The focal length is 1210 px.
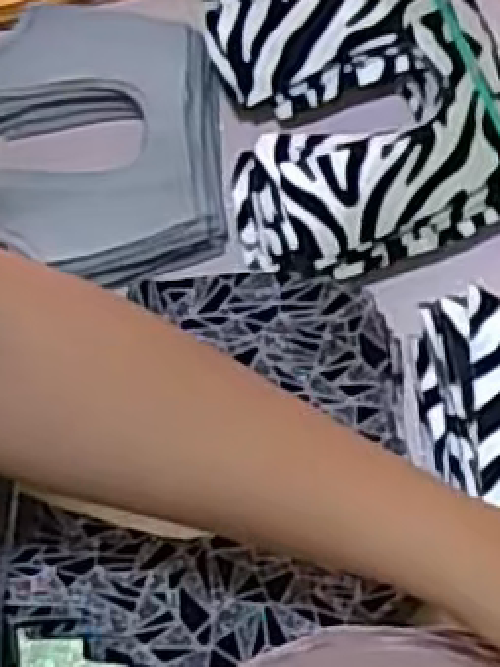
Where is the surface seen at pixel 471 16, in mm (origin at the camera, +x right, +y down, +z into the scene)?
(116, -166, 627)

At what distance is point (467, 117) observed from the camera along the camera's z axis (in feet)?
1.956

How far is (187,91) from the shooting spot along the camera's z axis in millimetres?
631

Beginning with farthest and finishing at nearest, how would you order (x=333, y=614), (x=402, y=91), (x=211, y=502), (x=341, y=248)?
(x=402, y=91)
(x=341, y=248)
(x=333, y=614)
(x=211, y=502)

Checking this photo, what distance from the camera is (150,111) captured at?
634mm

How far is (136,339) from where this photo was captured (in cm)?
38.6

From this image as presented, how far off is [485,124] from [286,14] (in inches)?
4.68

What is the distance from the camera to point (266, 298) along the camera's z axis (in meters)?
0.587

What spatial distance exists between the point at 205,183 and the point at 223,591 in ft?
0.675

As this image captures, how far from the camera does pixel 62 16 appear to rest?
65.3 centimetres

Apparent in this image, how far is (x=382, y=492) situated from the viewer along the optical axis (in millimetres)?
395

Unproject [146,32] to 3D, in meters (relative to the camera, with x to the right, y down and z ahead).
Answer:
(-0.055, -0.162, 0.648)

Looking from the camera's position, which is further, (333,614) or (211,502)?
(333,614)

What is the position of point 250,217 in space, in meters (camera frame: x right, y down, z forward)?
(0.001, -0.058, 0.605)

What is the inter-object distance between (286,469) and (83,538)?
0.653ft

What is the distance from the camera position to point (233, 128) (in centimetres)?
65.1

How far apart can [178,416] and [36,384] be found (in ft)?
0.149

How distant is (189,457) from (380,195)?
0.781ft

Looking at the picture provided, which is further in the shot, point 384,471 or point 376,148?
point 376,148

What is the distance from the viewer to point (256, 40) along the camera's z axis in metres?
0.625

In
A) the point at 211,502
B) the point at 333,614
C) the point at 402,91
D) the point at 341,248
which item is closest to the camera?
the point at 211,502

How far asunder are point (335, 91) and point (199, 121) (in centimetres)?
7.3
